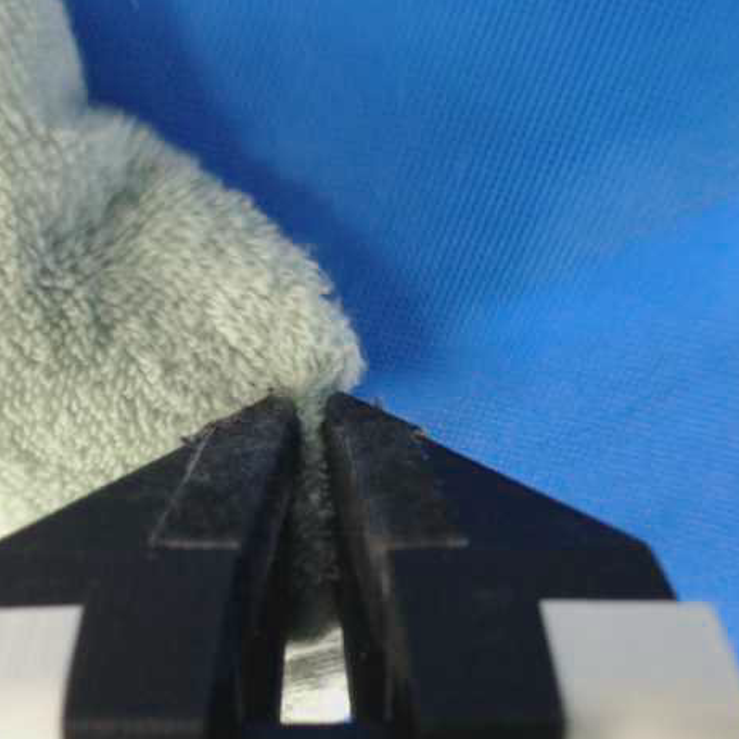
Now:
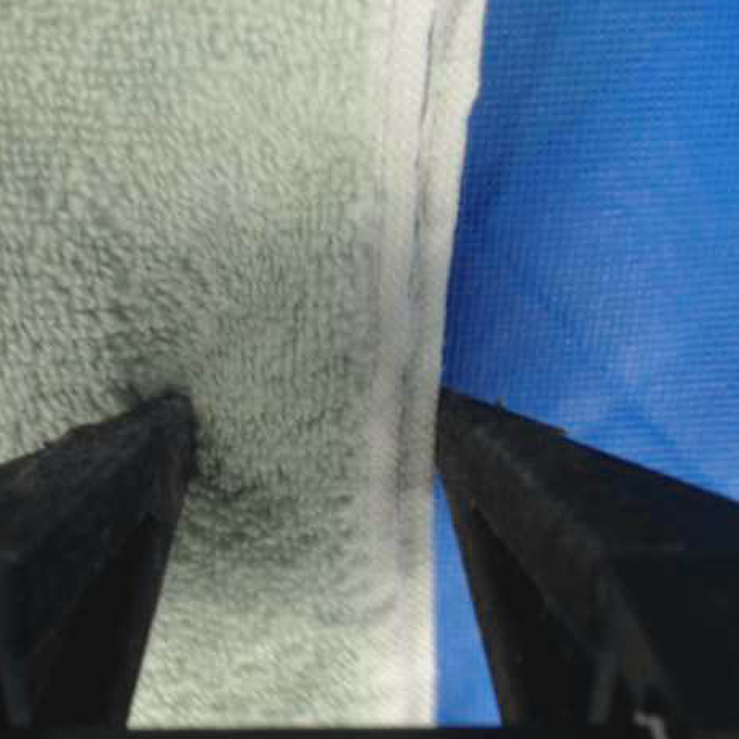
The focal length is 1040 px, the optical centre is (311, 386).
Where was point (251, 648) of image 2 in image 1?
out of view
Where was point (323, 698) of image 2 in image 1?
out of view
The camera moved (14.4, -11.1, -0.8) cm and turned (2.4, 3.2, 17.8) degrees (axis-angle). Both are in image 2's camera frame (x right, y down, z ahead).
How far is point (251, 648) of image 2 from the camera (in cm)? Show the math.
Same point in image 1: out of view, so can't triangulate
Depth by eye: about 16.2 cm
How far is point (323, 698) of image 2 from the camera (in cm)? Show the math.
Same point in image 1: out of view, so can't triangulate
Depth by eye: about 16.4 cm
